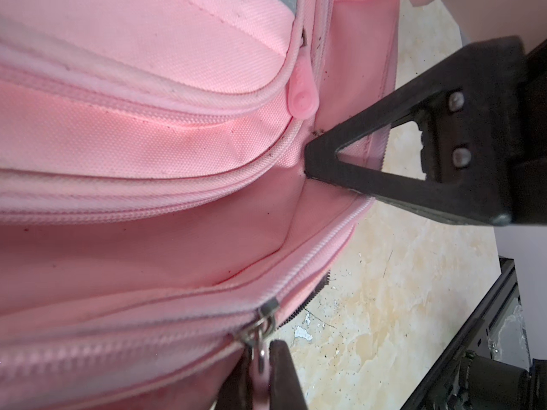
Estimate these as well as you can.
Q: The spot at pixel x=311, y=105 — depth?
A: Looks like 13.6 centimeters.
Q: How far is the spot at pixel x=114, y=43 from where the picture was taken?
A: 6.9 centimeters from the camera.
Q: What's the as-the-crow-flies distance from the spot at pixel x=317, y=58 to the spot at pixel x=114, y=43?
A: Around 10.1 centimeters, point to point.
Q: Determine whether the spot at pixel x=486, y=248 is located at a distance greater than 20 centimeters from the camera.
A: yes
